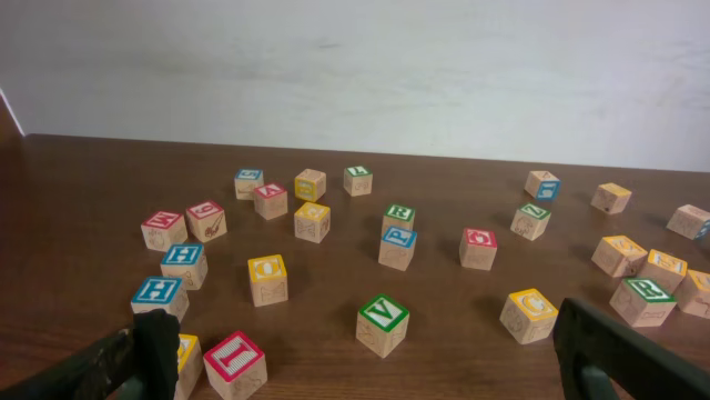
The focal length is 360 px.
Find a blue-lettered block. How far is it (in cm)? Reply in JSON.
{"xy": [161, 293], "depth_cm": 28.9}
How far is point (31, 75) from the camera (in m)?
0.587
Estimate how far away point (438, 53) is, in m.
0.557
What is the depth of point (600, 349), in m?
0.074
